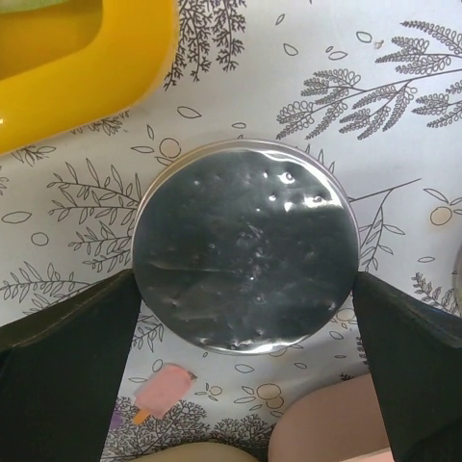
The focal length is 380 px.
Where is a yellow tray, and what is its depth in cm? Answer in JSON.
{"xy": [36, 74], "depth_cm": 6.8}
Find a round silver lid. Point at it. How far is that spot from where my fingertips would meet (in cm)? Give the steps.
Where the fingertips would meet: at (246, 280), depth ~ 14.9 cm
Round silver lid: at (244, 238), depth ~ 12.6 cm
Ahead = object depth - fingertip depth = 12.6 - 14.9 = -2.3 cm
Right of the fingertips ~ 0.0 cm
Down from the fingertips ~ -1.7 cm
Distance = sqrt(ahead**2 + right**2 + down**2) = sqrt((-2.3)**2 + 0.0**2 + (-1.7)**2) = 2.9 cm
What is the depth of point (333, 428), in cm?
14.5
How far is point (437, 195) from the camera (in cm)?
14.5
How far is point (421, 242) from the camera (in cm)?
15.2
